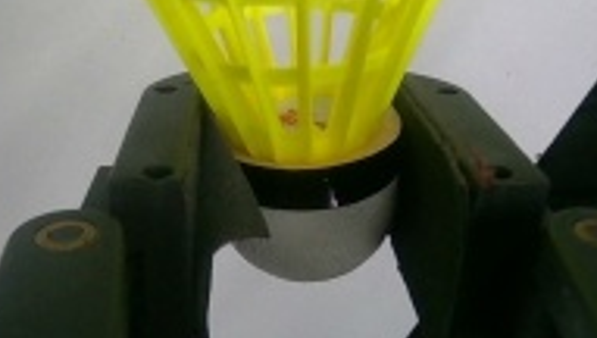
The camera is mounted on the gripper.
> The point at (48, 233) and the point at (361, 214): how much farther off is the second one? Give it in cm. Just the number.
2.5
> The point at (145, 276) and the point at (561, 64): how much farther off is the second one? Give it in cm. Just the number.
15.1
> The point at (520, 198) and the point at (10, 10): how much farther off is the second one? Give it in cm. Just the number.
9.4
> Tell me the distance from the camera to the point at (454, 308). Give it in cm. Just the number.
8.7
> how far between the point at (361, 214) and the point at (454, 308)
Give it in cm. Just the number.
2.0
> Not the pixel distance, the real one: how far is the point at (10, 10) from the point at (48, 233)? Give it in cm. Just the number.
12.2
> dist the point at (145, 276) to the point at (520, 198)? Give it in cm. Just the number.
4.6
